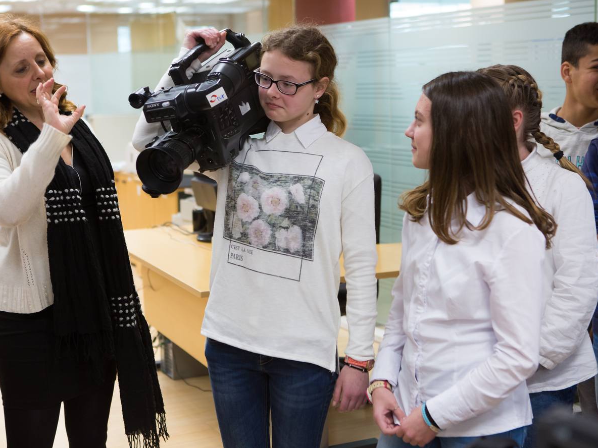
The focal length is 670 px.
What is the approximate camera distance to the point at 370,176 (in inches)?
55.4

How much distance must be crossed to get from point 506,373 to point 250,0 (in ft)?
16.1

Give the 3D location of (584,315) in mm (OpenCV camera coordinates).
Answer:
(555, 178, 1316)

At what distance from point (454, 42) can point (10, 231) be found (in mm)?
2683

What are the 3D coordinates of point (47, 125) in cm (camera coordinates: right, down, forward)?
(-54, -21, 143)

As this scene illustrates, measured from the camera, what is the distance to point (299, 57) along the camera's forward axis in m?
1.36

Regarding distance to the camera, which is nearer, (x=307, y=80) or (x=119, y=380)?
(x=307, y=80)

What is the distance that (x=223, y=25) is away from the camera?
20.1 feet

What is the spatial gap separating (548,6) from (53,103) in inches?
92.2

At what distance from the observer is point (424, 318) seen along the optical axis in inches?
47.1

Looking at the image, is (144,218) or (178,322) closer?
(178,322)

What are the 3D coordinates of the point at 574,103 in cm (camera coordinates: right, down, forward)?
(92, -40, 227)

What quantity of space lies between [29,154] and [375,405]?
88cm

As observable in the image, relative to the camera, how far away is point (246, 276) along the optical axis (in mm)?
1420

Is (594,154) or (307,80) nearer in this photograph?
(307,80)

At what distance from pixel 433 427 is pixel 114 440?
210 cm

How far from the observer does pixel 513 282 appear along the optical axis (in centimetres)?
110

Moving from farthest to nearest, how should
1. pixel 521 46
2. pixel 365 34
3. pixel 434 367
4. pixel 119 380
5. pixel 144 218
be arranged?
pixel 144 218
pixel 365 34
pixel 521 46
pixel 119 380
pixel 434 367

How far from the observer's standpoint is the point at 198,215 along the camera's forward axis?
355cm

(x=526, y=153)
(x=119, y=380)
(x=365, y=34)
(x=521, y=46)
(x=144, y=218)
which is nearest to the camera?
(x=526, y=153)

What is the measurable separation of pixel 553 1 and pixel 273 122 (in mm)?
2046

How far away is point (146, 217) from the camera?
20.6ft

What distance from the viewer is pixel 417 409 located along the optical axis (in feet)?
3.82
